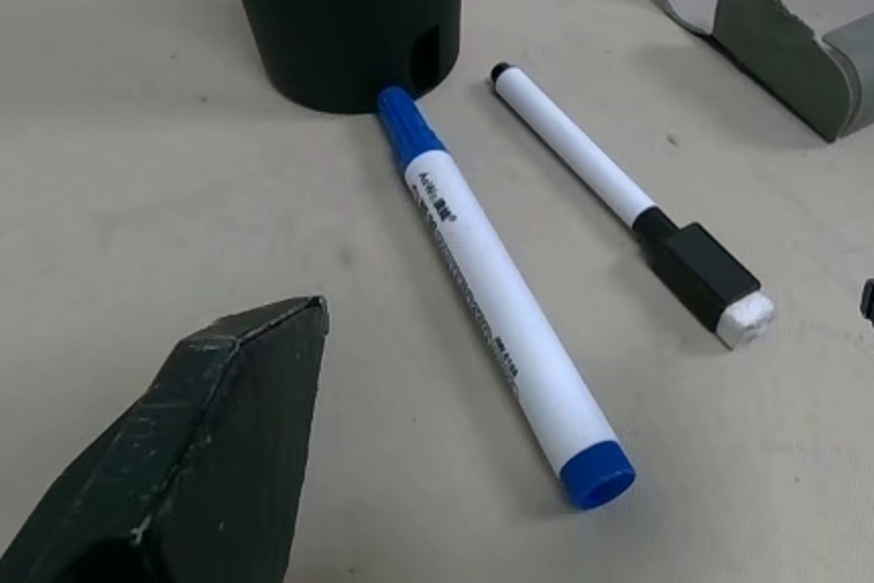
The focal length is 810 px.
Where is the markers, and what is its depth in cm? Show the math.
Pixel: (505, 326)
Endpoints: (471, 309), (524, 280)
Size in pixels = sqrt((524 - 471)^2 + (309 - 280)^2) = 60 px
True size: about 1.2 cm
Distance from the camera = focal length * true size / size in pixels = 810 * 1.2 / 60 = 16.2 cm
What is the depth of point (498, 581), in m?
0.14
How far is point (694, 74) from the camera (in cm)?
22.9
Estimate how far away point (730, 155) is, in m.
0.21
